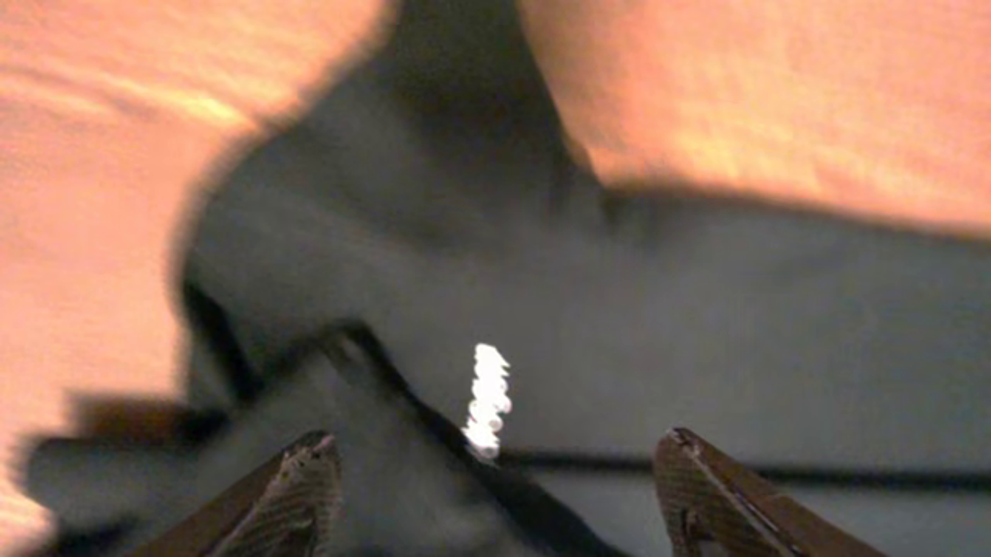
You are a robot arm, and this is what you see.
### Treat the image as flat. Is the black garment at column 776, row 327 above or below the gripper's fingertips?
above

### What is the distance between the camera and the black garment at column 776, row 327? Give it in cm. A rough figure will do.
23

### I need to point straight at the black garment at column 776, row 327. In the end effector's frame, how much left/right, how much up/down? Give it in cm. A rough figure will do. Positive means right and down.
(13, 5)

